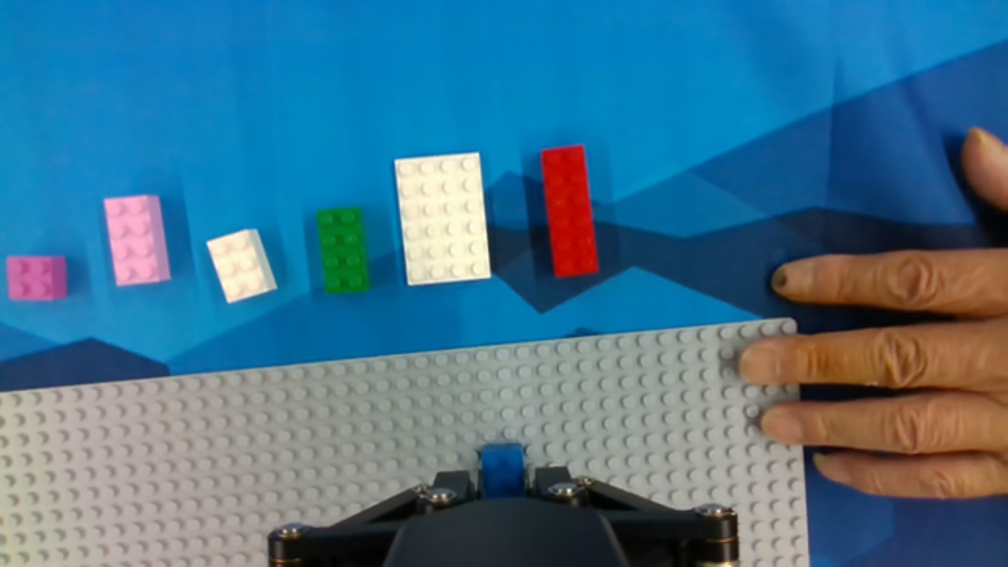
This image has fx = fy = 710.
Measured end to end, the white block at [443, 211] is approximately 5 centimetres.
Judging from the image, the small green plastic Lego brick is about 3 centimetres long.
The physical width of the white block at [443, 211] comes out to 3 centimetres.
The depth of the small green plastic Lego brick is 27 centimetres.
